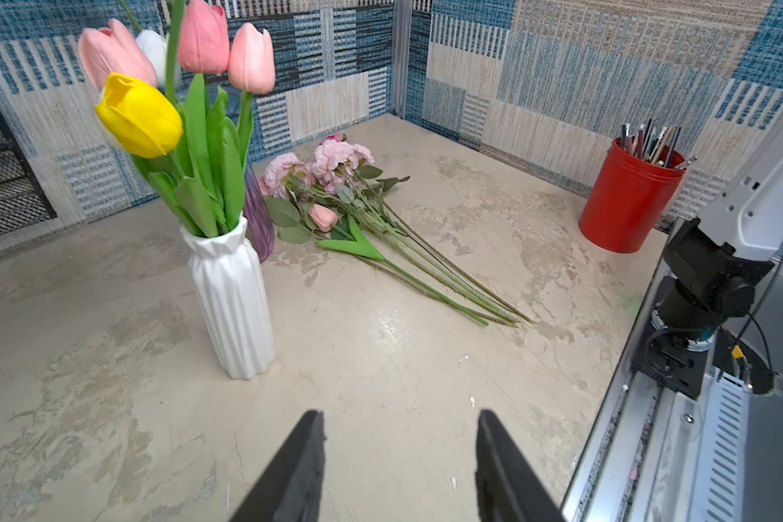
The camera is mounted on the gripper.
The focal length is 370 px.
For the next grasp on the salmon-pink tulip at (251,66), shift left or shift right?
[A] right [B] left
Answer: B
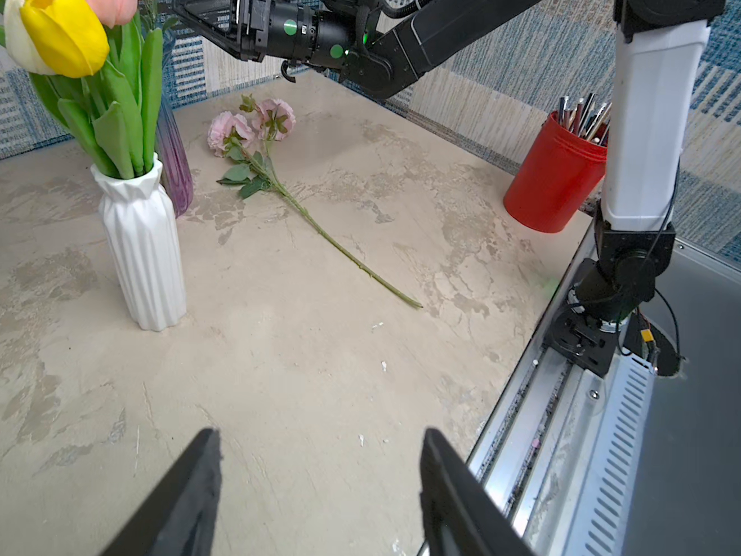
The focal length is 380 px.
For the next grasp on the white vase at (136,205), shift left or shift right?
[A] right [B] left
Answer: B
